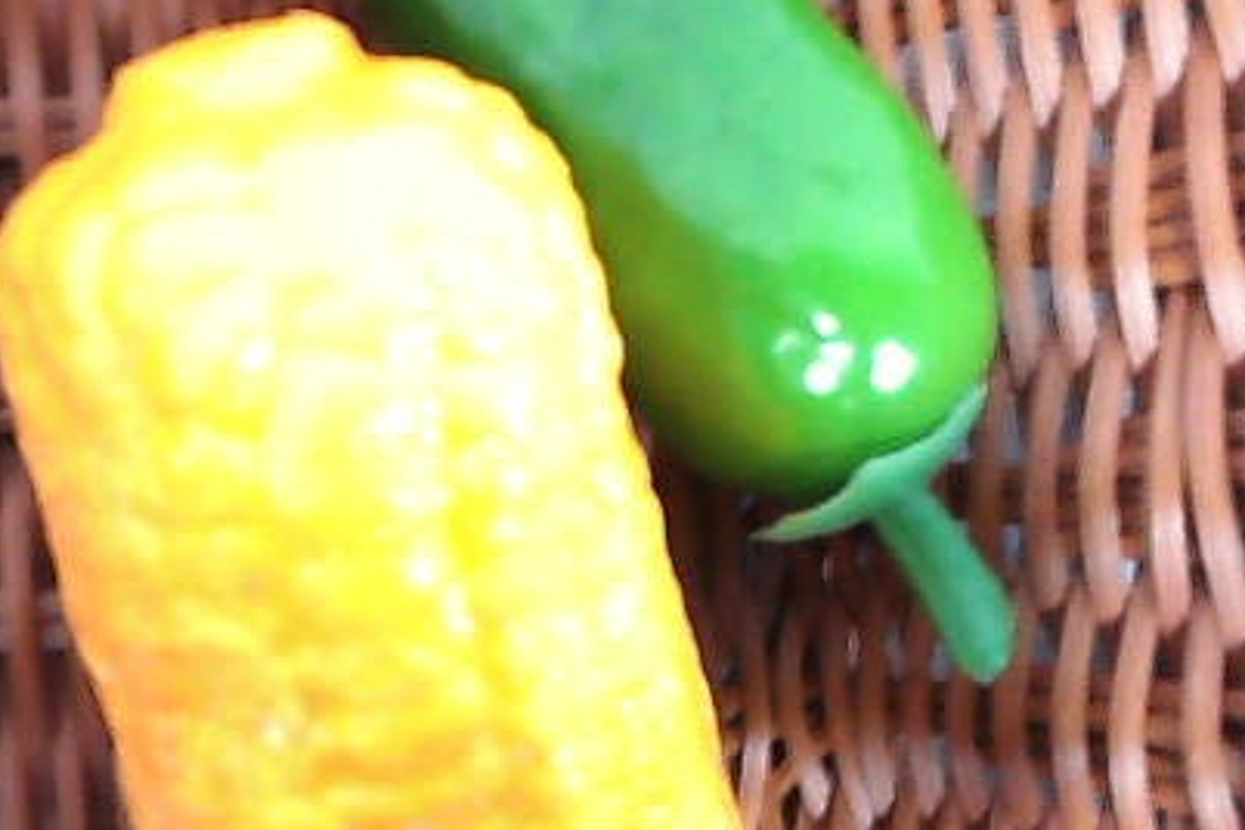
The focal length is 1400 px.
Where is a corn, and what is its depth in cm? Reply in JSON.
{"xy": [305, 339], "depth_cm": 7.9}
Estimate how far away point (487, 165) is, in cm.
8.5
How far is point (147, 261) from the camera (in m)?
0.08
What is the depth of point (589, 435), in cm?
8.7
